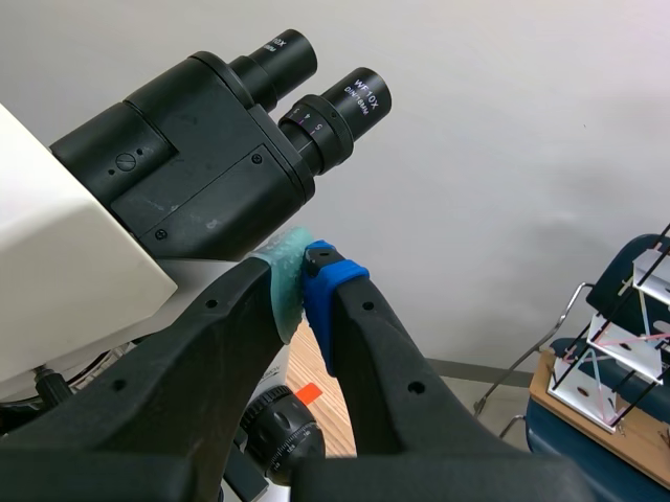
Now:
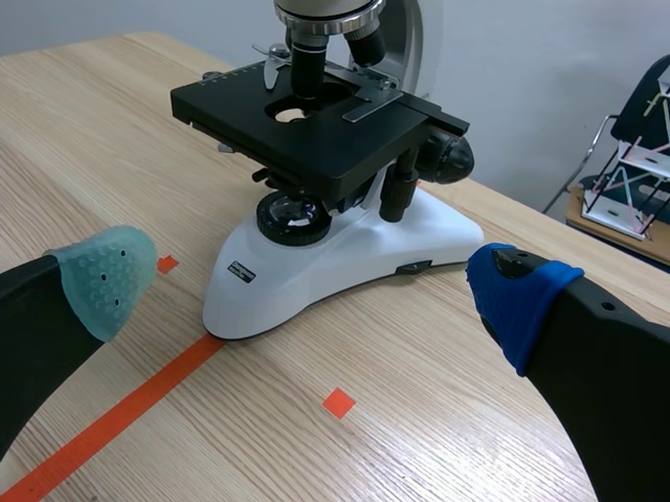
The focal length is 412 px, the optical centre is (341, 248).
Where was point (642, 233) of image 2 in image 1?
[613, 425]
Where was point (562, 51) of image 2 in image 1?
[542, 209]
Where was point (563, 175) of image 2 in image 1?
[540, 326]
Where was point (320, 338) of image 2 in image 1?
out of view
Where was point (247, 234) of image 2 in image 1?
out of view
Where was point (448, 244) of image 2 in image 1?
out of view
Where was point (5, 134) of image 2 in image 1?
out of view
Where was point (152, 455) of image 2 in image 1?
out of view
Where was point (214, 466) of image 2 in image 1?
out of view
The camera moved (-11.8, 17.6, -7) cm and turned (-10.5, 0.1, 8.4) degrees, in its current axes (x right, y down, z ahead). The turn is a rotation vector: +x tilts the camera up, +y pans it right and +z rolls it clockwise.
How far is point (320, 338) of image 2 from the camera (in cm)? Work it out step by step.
Same point in image 1: out of view, so can't triangulate
Depth by eye ≈ 36.9 cm
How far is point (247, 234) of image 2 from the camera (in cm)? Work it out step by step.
Same point in image 1: out of view, so can't triangulate
Depth by eye ≈ 35.5 cm
